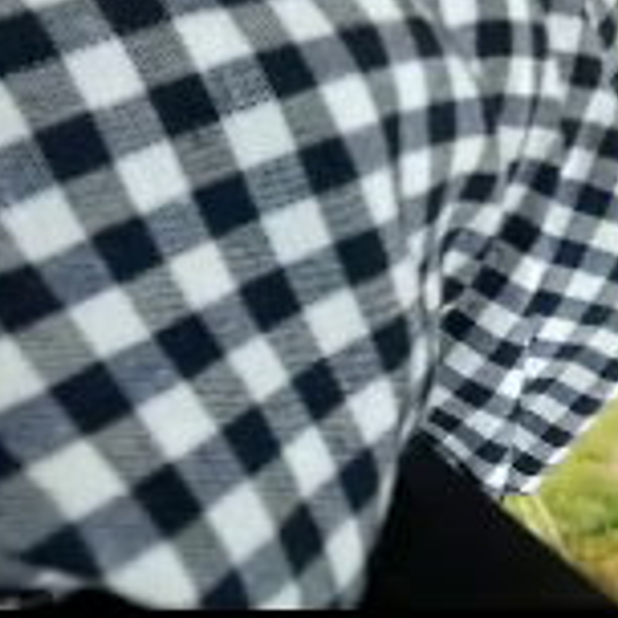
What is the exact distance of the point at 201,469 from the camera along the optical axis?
3.46 inches

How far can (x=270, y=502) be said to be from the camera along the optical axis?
91 millimetres

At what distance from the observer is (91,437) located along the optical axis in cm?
8.3

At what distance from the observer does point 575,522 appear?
27.2 centimetres

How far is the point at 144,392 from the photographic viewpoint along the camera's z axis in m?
0.086

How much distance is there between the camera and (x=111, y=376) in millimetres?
84

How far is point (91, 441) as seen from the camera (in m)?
0.083

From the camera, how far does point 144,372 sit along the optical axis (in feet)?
0.282

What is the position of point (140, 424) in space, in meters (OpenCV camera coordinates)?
(-0.015, 0.010, 0.085)

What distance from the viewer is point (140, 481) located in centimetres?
8.5
